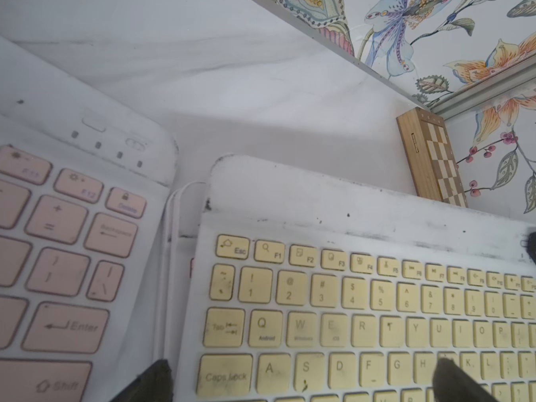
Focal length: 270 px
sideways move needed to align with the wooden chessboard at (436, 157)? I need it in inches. Right 7.2in
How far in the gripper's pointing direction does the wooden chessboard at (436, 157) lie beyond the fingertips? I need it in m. 0.306m
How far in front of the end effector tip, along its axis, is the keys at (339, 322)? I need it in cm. 2.6cm
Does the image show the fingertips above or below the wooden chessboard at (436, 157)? Below
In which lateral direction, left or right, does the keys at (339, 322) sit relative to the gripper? Right
